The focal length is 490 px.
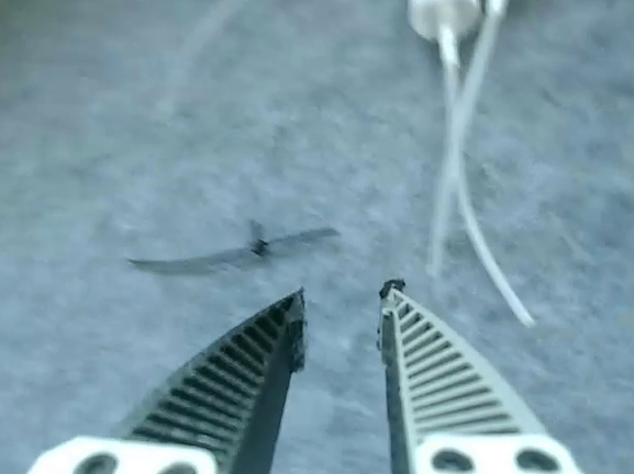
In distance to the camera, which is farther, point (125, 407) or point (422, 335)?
point (125, 407)

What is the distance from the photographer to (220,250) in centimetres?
21.5

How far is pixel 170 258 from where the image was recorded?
22.9 cm

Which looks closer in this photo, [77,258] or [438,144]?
[438,144]

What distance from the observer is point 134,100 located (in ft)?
0.86

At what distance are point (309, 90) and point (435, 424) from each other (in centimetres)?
15.5

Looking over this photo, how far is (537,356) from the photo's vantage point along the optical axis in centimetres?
14.8

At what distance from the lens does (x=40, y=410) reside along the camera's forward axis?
25.3 cm

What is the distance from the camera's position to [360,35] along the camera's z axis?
19.9cm

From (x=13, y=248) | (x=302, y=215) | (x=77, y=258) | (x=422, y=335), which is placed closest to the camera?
(x=422, y=335)

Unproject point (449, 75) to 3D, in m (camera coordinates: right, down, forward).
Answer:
(0.048, -0.058, 0.177)

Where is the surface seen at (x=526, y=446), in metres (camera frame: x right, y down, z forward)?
(0.032, 0.032, 0.076)

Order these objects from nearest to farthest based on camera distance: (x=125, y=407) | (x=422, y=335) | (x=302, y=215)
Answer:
1. (x=422, y=335)
2. (x=302, y=215)
3. (x=125, y=407)

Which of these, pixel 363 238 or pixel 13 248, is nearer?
pixel 363 238

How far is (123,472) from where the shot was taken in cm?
7.4

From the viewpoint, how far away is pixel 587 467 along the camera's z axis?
13.7 cm

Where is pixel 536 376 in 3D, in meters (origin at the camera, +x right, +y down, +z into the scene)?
(0.065, 0.041, 0.147)

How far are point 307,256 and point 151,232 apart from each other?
89 millimetres

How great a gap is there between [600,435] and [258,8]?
0.699ft

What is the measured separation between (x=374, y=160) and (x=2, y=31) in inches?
12.17

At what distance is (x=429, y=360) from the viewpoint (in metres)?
0.10

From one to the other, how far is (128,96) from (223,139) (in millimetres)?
76

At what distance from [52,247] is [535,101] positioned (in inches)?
9.78
